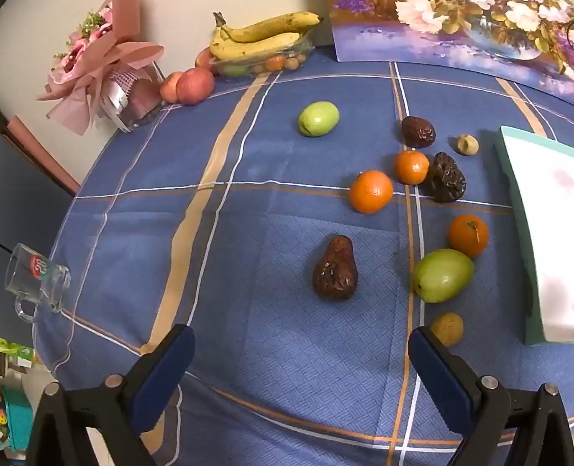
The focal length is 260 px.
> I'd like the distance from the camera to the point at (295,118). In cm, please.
31.1 centimetres.
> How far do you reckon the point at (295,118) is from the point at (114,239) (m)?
0.299 metres.
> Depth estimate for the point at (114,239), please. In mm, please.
307 millimetres.
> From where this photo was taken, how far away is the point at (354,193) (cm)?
20.8 centimetres.
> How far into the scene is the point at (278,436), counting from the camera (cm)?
14.8 centimetres.
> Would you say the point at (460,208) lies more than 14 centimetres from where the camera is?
Yes.
